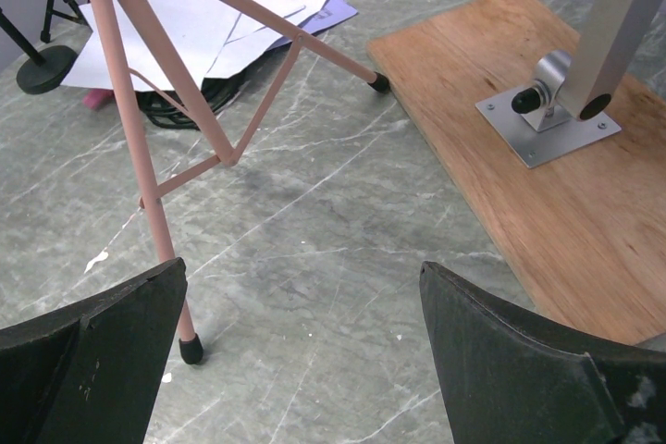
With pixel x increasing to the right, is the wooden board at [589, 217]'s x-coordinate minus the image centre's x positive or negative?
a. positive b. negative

a

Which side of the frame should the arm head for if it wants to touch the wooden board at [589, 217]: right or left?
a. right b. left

a

